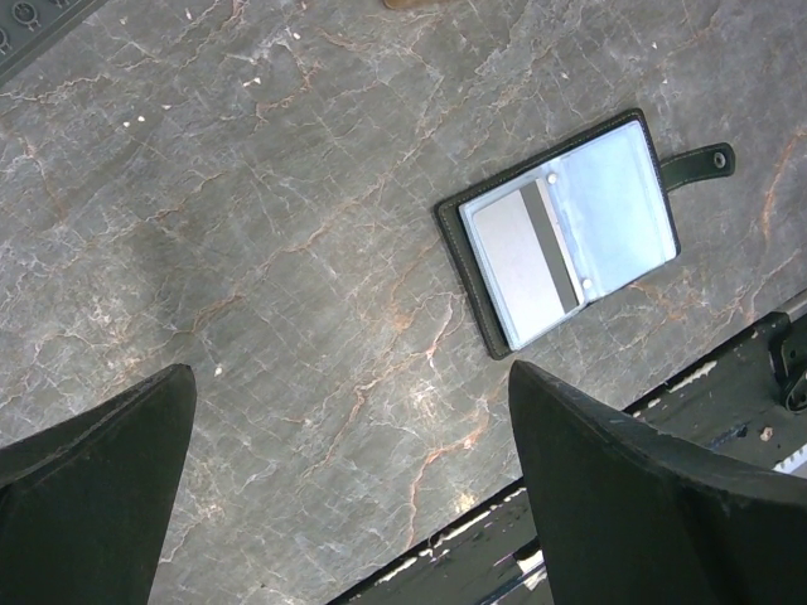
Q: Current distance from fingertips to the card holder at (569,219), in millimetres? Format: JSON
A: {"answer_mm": 240}
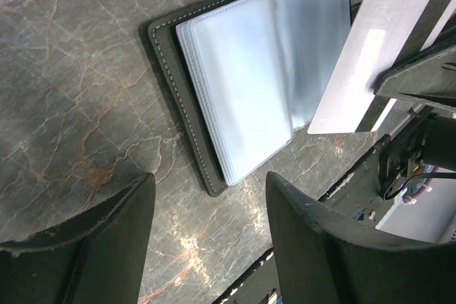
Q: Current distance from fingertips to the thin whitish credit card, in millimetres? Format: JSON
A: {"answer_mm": 124}
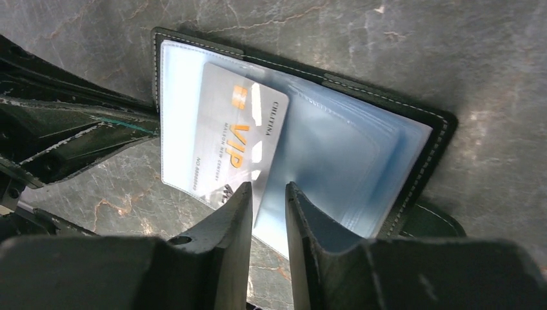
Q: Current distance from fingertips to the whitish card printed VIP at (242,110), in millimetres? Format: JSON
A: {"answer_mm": 43}
